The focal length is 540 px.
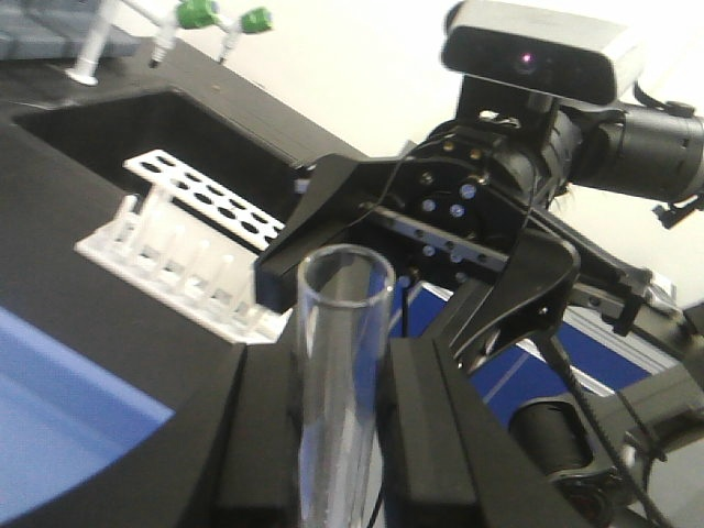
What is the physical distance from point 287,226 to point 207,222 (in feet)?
1.159

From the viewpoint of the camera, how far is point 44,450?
354 millimetres

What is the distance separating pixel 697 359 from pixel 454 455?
0.436 meters

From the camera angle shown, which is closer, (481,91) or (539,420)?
(481,91)

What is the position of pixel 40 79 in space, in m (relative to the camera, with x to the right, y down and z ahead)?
(-0.443, -0.245, 0.819)

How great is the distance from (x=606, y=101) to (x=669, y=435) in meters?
0.322

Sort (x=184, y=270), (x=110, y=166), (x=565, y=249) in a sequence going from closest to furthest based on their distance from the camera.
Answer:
(x=565, y=249)
(x=184, y=270)
(x=110, y=166)

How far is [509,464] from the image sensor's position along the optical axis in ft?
0.261

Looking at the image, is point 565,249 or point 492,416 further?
point 565,249

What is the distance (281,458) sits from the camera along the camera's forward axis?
8.1 cm

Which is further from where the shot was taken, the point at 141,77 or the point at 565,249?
the point at 141,77

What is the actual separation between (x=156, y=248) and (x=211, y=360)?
127 mm

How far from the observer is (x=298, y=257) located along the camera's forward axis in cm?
20.7

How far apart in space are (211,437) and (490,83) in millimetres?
220

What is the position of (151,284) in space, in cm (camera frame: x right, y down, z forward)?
(-18.6, 4.1, 54.7)

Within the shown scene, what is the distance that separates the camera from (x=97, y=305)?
0.492m

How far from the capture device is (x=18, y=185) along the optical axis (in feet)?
1.891

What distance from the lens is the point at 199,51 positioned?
148.6 cm

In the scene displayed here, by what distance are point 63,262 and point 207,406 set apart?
487 mm

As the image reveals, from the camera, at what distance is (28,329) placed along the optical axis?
15.30 inches

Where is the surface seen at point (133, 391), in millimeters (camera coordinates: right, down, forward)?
(-145, 105, 390)

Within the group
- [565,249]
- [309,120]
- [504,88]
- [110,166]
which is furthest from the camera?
[309,120]

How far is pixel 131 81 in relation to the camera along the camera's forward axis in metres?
1.010
